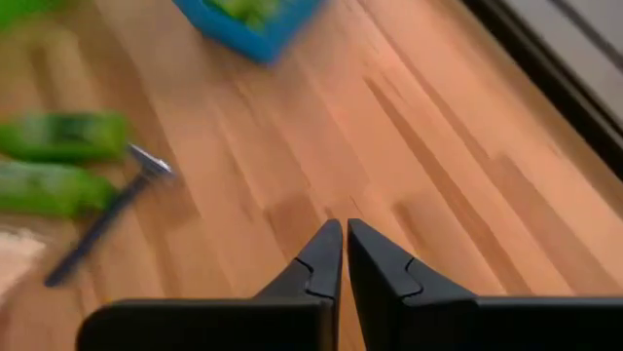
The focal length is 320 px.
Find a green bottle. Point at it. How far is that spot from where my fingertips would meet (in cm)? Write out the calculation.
Where the fingertips would meet: pixel (347, 228), depth ≈ 10.9 cm
Green bottle: pixel (53, 136), depth ≈ 23.2 cm
Forward = object depth - fingertip depth = 23.2 - 10.9 = 12.3 cm
Right of the fingertips ≈ -20.8 cm
Down from the fingertips ≈ -4.7 cm
Total distance = sqrt(forward^2 + right^2 + down^2) = sqrt(12.3^2 + (-20.8)^2 + (-4.7)^2) = 24.6 cm
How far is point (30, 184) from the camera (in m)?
0.22
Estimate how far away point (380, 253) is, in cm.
7.7
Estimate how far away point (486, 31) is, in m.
0.30
